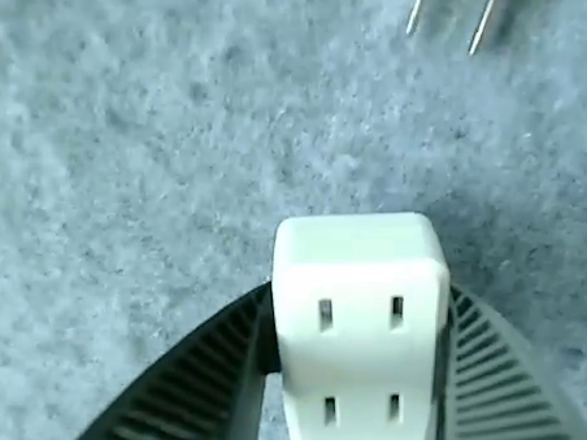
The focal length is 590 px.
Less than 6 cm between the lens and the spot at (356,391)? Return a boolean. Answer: false
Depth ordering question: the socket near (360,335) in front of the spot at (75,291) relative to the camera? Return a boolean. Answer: true
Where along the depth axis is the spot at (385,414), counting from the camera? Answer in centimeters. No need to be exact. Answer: roughly 12 cm
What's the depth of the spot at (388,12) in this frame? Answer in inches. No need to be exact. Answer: roughly 5 in
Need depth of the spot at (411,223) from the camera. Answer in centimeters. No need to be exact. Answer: roughly 12 cm
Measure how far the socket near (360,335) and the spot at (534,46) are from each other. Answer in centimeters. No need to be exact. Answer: roughly 7 cm
